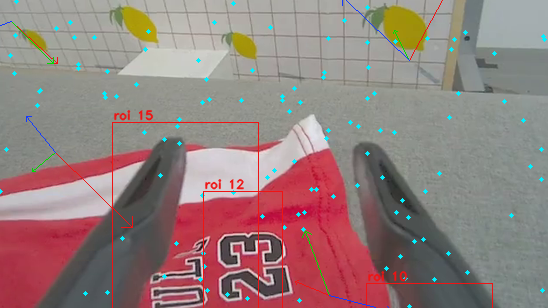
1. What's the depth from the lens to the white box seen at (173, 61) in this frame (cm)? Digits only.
91.3
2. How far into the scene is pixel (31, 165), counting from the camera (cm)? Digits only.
30.9
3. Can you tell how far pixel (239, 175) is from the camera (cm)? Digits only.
26.3
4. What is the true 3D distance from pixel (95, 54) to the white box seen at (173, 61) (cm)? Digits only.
26.7
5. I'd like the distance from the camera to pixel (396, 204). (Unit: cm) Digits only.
9.2
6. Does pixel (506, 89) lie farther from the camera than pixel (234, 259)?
Yes.
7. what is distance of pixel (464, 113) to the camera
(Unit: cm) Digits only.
31.8
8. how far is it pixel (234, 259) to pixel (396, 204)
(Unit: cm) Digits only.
13.1
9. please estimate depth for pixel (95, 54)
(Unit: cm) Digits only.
104.0
